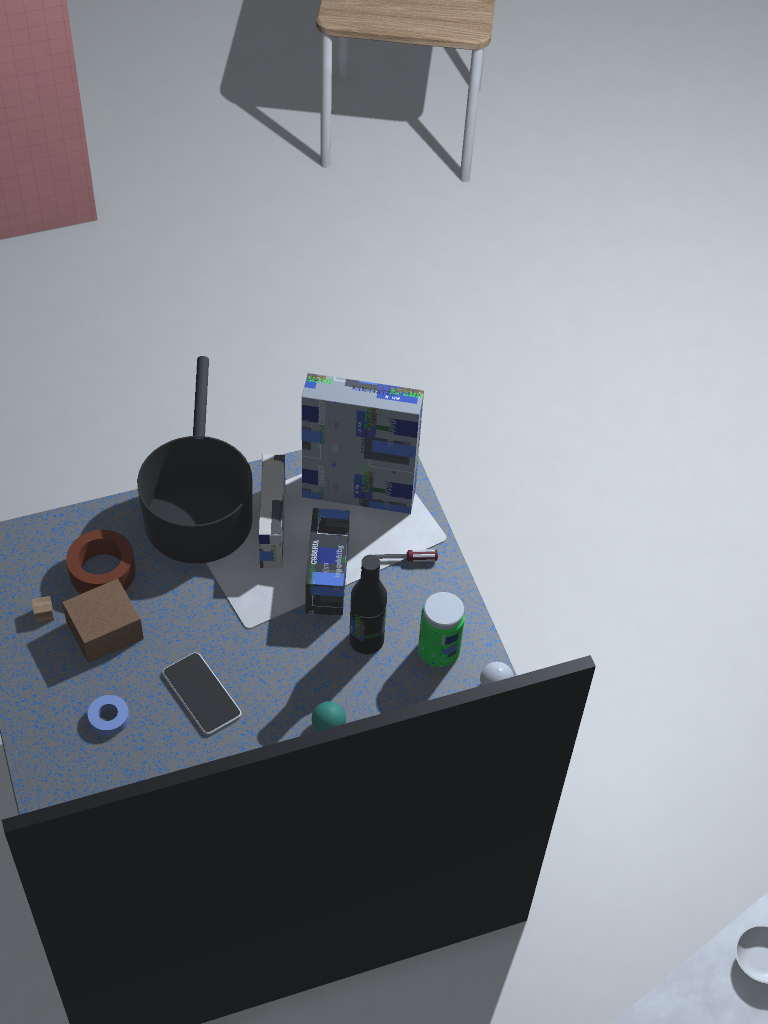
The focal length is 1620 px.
Measured in 3D, the distance from the cube at (43, 609) to the box at (360, 442) is 0.6 meters.
Out of the box at (360, 442) and the point at (160, 854), closest to the camera is the point at (160, 854).
In camera coordinates, the point at (719, 174) has a depth of 4.4 meters.
From the viewpoint of this photo, the cube at (43, 609) is 2.8 meters away.
Out of the point at (146, 845) and the point at (36, 535), closest to the camera is the point at (146, 845).
The camera depth at the point at (454, 640) is 2.7 meters.
